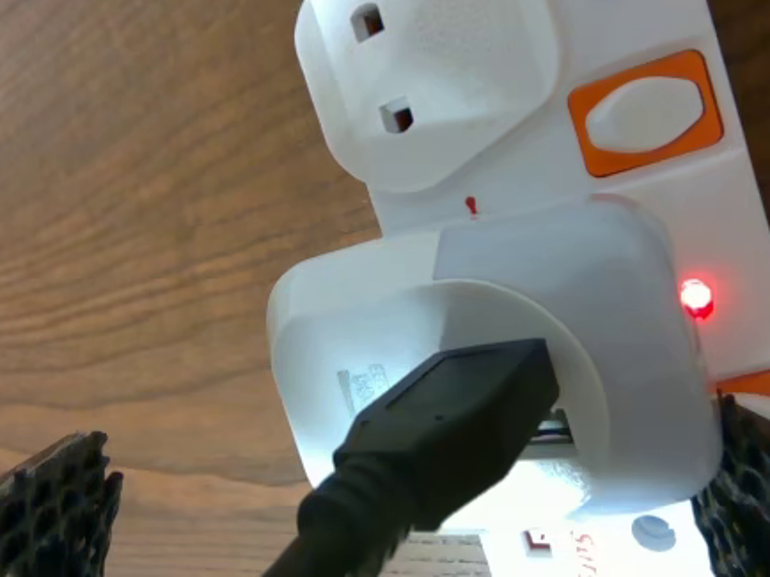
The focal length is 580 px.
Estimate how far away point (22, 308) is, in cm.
23.7
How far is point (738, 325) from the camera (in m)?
0.093
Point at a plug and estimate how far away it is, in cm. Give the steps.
Location: (430, 55)
Edges: (309, 87), (549, 15)
Apparent size = sqrt((549 - 309)^2 + (87 - 15)^2) = 251 px
Physical size: about 4.5 cm
Distance from the camera = focal length * physical size / apparent size = 580 * 4.5 / 251 = 10.4 cm
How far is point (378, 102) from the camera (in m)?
0.108
